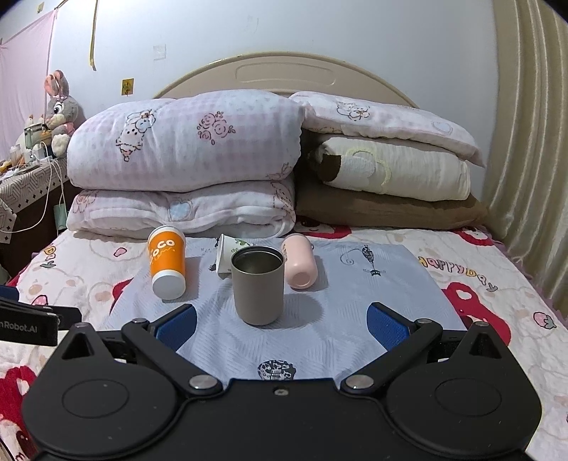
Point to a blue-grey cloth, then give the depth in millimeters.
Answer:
column 319, row 319, 394 millimeters
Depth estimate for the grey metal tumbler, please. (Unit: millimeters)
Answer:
Approx. 338 millimeters
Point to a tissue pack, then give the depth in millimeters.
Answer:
Can't see any tissue pack
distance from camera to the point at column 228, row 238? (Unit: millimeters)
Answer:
Approx. 461 millimeters
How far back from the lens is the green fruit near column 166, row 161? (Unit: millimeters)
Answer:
Not visible
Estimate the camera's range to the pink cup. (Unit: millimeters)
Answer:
Approx. 437 millimeters
